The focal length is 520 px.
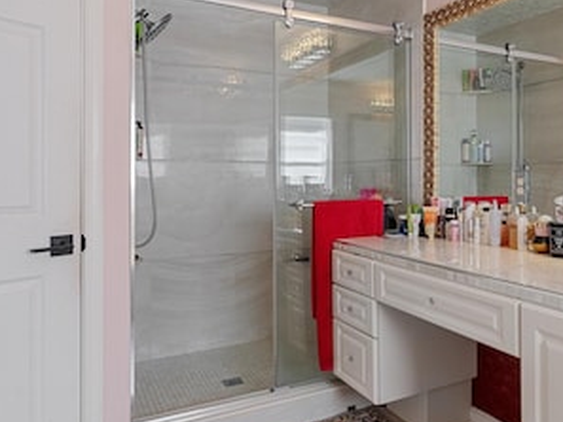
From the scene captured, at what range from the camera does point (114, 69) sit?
6.50ft

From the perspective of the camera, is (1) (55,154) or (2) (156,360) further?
(2) (156,360)

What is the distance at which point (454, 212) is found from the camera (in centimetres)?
235

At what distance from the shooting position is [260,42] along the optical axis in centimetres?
307

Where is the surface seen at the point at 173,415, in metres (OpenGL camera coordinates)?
(-0.42, -0.85, -2.35)

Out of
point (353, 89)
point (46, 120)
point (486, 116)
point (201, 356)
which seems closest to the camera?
point (46, 120)

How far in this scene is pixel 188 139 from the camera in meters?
3.26

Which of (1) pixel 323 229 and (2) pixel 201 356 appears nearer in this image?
(1) pixel 323 229

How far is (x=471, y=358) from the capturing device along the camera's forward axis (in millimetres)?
2202

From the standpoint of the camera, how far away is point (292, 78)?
2.69 m

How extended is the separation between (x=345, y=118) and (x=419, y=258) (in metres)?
1.14

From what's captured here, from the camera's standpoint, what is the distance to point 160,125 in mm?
3199

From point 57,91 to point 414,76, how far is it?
65.3 inches

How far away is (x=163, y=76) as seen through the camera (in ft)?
10.4

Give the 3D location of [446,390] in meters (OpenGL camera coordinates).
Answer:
(0.74, -0.79, -2.26)

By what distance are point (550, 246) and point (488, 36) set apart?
0.99 meters

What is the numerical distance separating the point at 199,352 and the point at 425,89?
6.62 ft

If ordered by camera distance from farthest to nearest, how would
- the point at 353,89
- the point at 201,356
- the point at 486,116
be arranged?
the point at 201,356
the point at 353,89
the point at 486,116

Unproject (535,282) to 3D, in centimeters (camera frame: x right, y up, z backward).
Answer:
(69, -19, -133)

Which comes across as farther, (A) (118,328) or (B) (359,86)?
(B) (359,86)

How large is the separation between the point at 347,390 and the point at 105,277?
1266 millimetres

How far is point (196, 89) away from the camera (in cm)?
323

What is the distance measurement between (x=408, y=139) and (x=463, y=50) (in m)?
0.55
